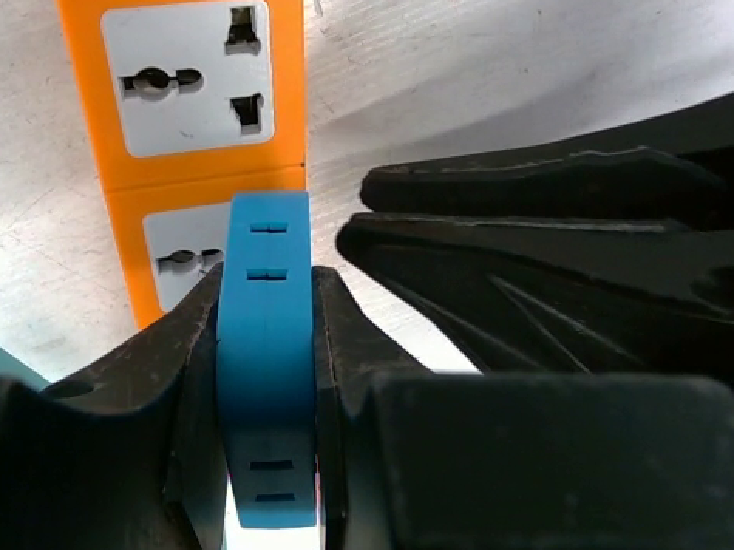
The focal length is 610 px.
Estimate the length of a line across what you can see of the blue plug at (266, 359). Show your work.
Actual size: about 1.4 cm
Edges: (216, 361), (312, 358)
Apparent size = sqrt((312 - 216)^2 + (361 - 358)^2) = 96 px
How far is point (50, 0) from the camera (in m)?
0.143
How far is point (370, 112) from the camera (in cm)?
17.9
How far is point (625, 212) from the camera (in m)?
0.124
